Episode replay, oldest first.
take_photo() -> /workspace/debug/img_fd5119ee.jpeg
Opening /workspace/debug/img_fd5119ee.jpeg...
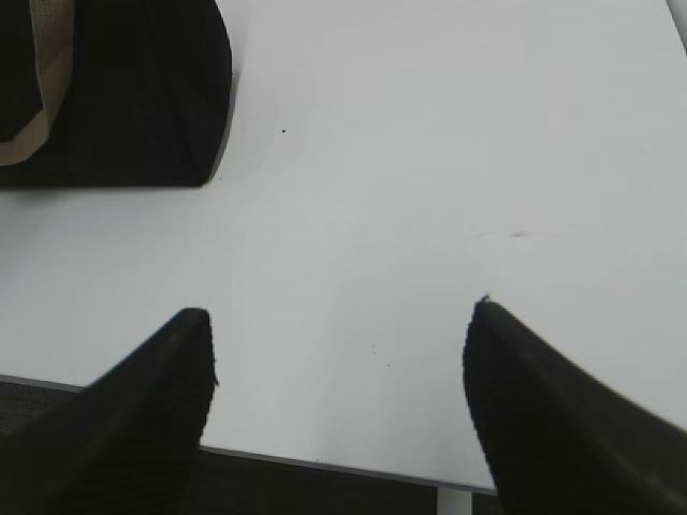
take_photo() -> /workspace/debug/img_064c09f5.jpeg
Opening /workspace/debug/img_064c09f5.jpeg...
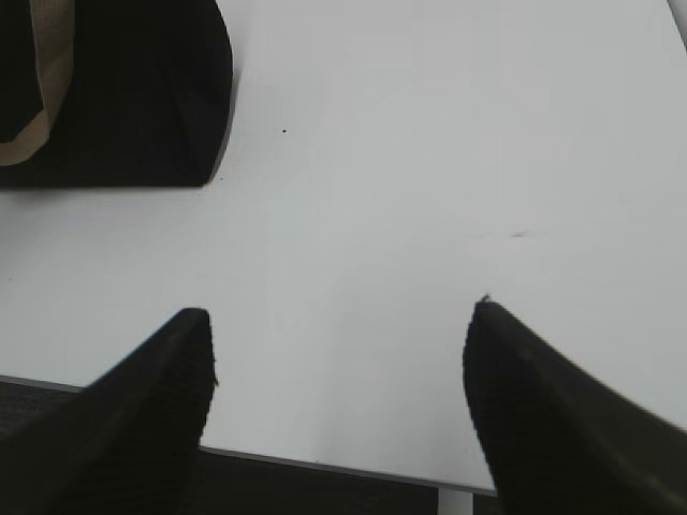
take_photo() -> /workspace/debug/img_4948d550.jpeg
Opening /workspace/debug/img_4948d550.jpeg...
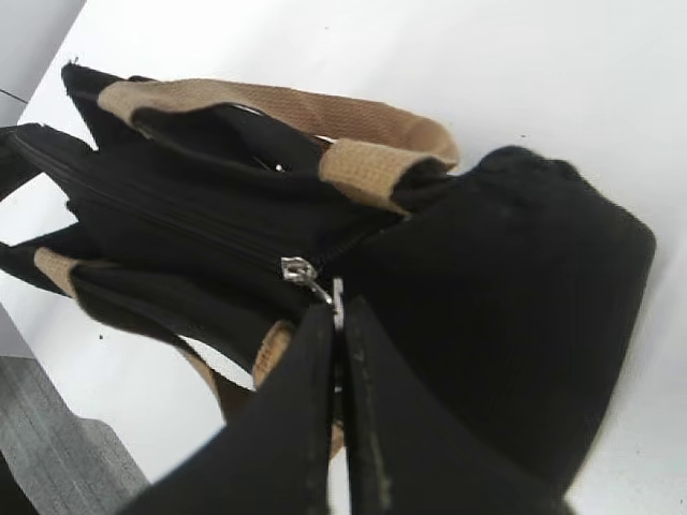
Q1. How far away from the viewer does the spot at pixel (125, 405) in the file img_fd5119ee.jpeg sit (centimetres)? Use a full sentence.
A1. Looking through the camera, the spot at pixel (125, 405) in the file img_fd5119ee.jpeg is about 7.9cm away.

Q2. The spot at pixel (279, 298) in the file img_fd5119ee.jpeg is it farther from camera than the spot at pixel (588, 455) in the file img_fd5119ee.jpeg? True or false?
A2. True.

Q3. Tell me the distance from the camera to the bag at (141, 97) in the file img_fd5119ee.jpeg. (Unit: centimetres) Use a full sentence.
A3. Relative to the camera, the bag at (141, 97) in the file img_fd5119ee.jpeg sits at a depth of 36.3cm.

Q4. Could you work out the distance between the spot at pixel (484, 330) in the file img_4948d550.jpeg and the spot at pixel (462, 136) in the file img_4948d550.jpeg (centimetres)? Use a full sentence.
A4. The distance separating the spot at pixel (484, 330) in the file img_4948d550.jpeg and the spot at pixel (462, 136) in the file img_4948d550.jpeg is roughly 13.7cm.

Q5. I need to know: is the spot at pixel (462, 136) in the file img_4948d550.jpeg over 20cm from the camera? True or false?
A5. True.

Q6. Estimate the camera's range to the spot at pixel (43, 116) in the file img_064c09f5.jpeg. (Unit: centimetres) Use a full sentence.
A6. The spot at pixel (43, 116) in the file img_064c09f5.jpeg appears at a camera distance of 36.2cm.

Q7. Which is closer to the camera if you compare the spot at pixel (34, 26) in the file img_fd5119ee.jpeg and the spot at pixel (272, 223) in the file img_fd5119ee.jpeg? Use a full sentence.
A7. Comparing the spot at pixel (34, 26) in the file img_fd5119ee.jpeg with the spot at pixel (272, 223) in the file img_fd5119ee.jpeg, the nearer to the camera is the spot at pixel (34, 26) in the file img_fd5119ee.jpeg.

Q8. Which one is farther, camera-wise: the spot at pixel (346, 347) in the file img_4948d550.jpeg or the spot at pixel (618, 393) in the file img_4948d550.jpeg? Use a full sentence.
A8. Between the spot at pixel (346, 347) in the file img_4948d550.jpeg and the spot at pixel (618, 393) in the file img_4948d550.jpeg, the more distant from the lens is the spot at pixel (618, 393) in the file img_4948d550.jpeg.

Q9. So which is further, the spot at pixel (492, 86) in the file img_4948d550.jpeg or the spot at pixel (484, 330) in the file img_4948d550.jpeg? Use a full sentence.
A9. Between the spot at pixel (492, 86) in the file img_4948d550.jpeg and the spot at pixel (484, 330) in the file img_4948d550.jpeg, the greater distance from the camera belongs to the spot at pixel (492, 86) in the file img_4948d550.jpeg.

